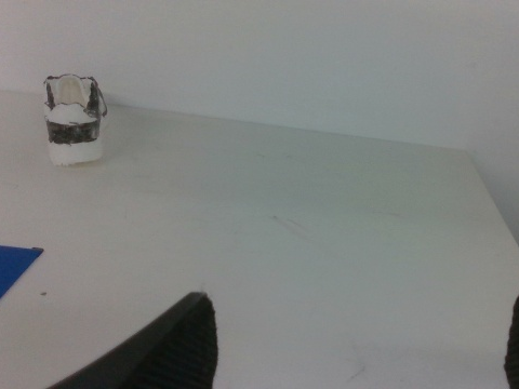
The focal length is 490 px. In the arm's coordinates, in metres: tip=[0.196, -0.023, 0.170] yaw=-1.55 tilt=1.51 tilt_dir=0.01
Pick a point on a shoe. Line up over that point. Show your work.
Shoe: pixel (72, 119)
Spot straight below the gripper: below the picture
Offset right in the picture ~ -0.251 m
Offset up in the picture ~ 0.350 m
Picture right, in the arm's axes = (cos(yaw), sin(yaw)) = (cos(-1.55), sin(-1.55)) = (0.021, -1.000)
Picture up, in the arm's axes = (-sin(yaw), cos(yaw)) = (1.000, 0.021)
Move = offset right * picture right + offset up * picture up = -0.251 * (0.021, -1.000) + 0.350 * (1.000, 0.021) = (0.345, 0.258) m
New position = tip + move = (0.196, -0.023) + (0.345, 0.258) = (0.541, 0.235) m
Length of the move = sqrt(0.345**2 + 0.258**2) = 0.431 m
Lined up to begin with (within 0.02 m)? 0.431 >= 0.02, so no
